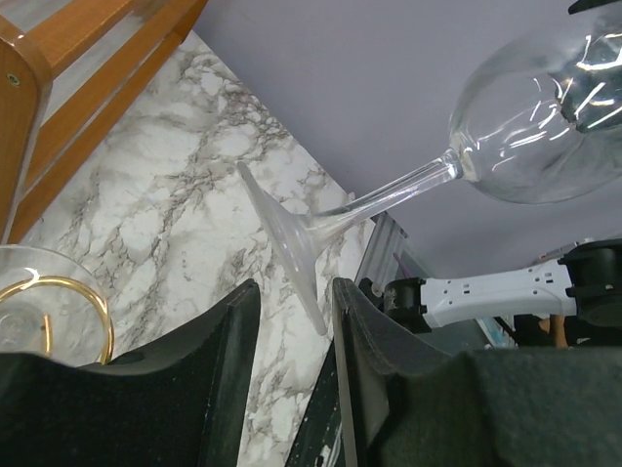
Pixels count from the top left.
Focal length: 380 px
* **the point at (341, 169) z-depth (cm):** 84
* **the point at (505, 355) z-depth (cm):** 3
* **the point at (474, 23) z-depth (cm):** 60
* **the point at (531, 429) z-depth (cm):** 3
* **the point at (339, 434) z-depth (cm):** 56
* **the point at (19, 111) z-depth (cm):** 19
